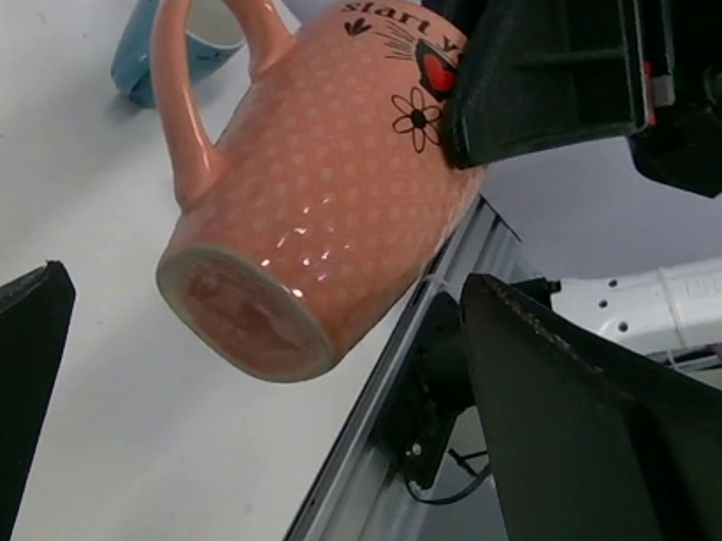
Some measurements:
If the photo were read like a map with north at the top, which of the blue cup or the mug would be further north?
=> the blue cup
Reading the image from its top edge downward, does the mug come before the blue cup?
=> no
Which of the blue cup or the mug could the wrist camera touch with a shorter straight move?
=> the mug
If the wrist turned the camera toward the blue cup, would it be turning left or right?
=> left
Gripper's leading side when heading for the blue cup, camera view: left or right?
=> left
